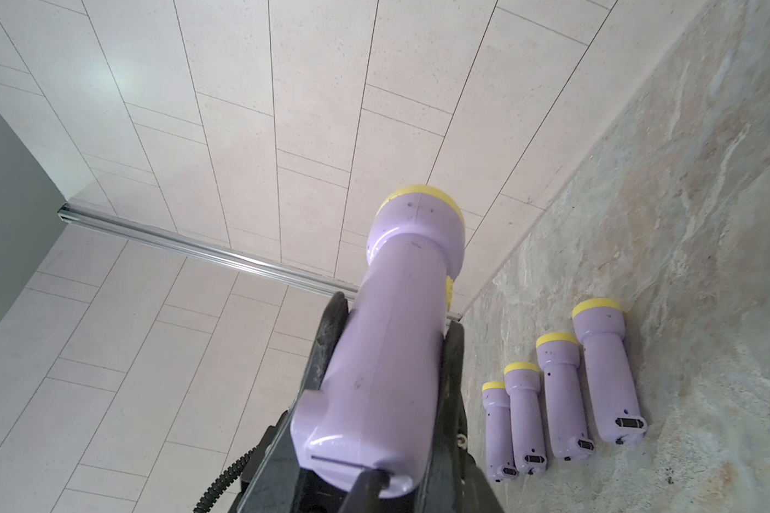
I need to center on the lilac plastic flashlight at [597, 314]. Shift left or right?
For the lilac plastic flashlight at [597, 314], it's right.
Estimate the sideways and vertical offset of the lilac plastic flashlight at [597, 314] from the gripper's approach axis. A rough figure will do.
It's 0.18 m to the right and 0.11 m down.
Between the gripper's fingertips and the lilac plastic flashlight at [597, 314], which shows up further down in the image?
The gripper's fingertips are further down in the image.
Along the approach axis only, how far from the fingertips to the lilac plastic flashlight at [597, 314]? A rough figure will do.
0.25 m in the pointing direction.
